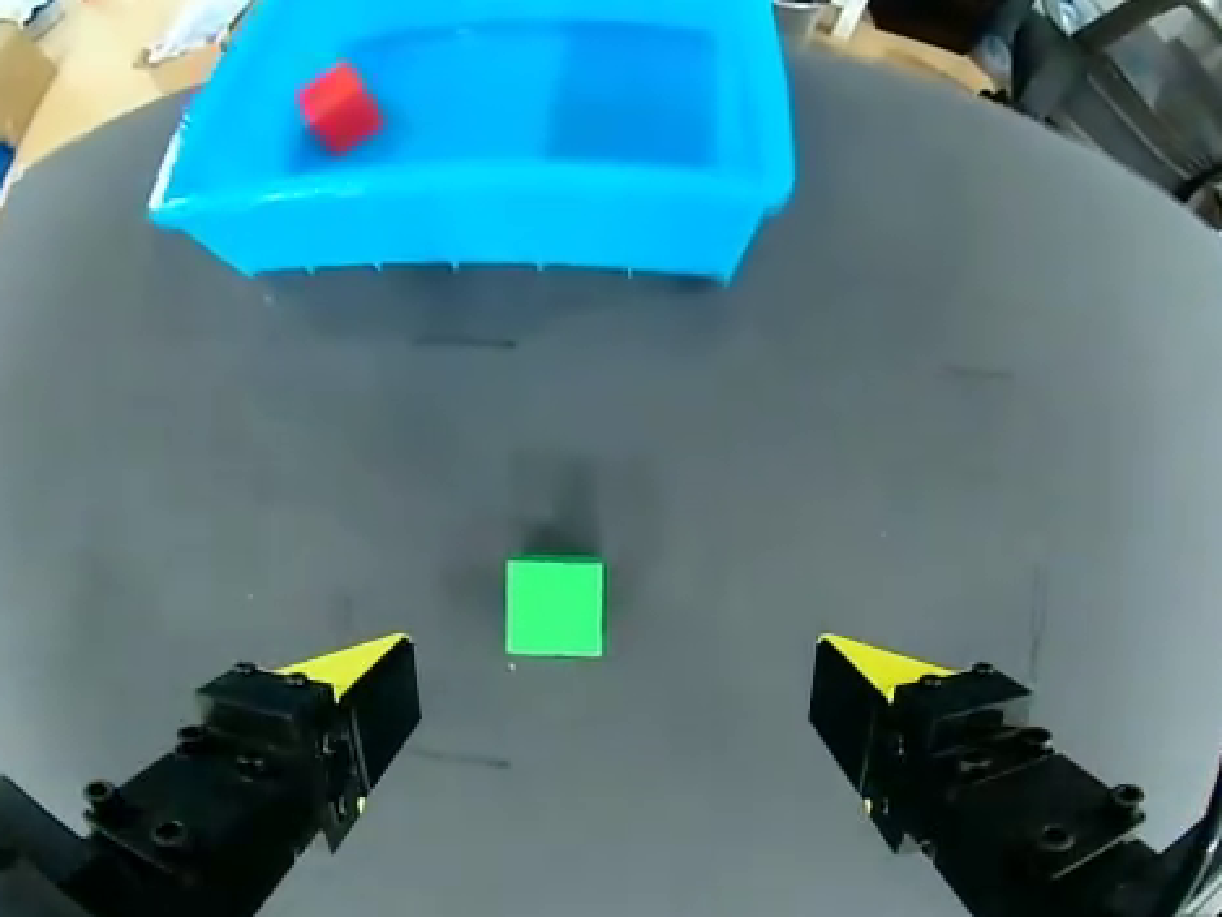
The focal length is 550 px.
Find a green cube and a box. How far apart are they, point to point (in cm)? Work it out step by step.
Green cube: pixel (558, 605), depth ≈ 15.7 cm
Box: pixel (491, 235), depth ≈ 17.3 cm
Gap in the image plane ≈ 12.2 cm
Depth gap = 17.3 - 15.7 = 1.6 cm
Total distance = √(gap in the image plane² + depth gap²) = √(12.2² + 1.6²) = 12.3 cm
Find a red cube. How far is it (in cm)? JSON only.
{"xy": [334, 100], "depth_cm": 17.3}
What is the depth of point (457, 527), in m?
0.19
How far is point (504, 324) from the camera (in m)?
0.20
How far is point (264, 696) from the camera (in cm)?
6.2
